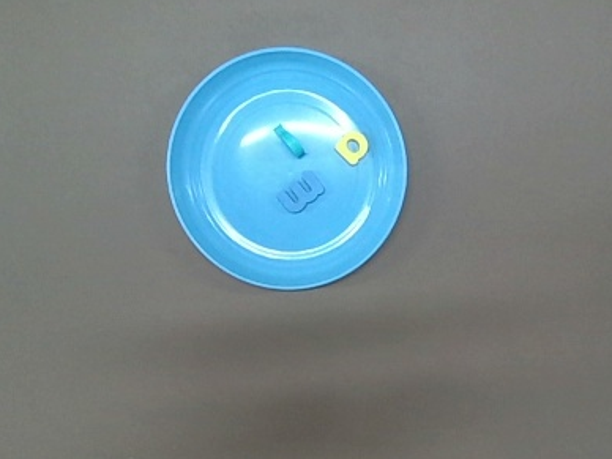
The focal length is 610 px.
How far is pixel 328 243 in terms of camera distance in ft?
1.740

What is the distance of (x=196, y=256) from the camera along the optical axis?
544 millimetres

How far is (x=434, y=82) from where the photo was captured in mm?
525

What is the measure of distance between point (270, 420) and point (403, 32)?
0.360 m

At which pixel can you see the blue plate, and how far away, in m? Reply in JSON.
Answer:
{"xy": [226, 212], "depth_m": 0.532}

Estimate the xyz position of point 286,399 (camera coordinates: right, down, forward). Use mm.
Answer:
(-18, 155, 550)

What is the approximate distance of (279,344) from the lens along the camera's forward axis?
547 mm

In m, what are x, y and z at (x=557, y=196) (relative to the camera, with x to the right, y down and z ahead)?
(0.222, -0.029, 0.527)

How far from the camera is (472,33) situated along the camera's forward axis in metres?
0.520

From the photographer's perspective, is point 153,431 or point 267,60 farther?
point 153,431

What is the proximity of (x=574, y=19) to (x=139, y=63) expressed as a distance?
0.369 metres

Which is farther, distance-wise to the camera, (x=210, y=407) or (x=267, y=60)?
(x=210, y=407)

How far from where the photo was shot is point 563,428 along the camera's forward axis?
542 mm

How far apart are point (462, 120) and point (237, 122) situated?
192 mm

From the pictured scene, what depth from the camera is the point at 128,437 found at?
55.8 cm

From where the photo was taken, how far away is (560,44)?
0.518m

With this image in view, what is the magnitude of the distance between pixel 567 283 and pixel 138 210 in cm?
38.5
